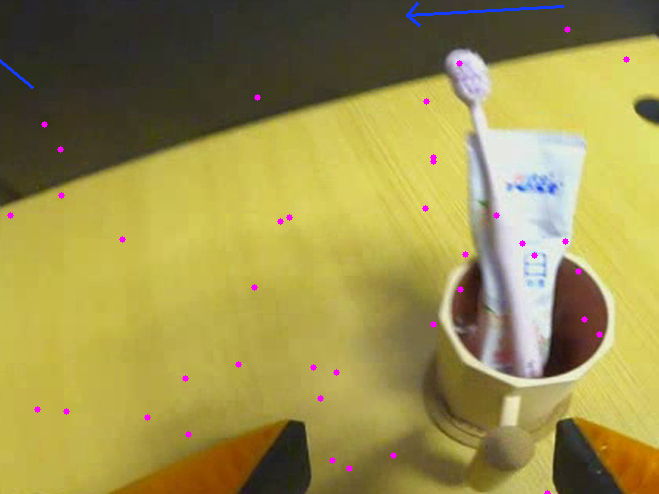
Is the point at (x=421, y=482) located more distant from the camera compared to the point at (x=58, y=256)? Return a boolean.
false
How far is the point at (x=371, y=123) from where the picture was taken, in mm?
roughly 447 mm
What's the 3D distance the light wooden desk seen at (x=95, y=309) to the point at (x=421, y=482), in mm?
roughly 269 mm
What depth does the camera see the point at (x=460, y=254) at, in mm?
roughly 347 mm
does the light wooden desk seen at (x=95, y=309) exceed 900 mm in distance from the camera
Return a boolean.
false
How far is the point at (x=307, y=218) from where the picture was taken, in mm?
roughly 387 mm
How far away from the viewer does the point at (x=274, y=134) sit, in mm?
roughly 453 mm
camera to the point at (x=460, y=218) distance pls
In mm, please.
roughly 367 mm
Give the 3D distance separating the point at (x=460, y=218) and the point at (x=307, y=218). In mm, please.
roughly 118 mm
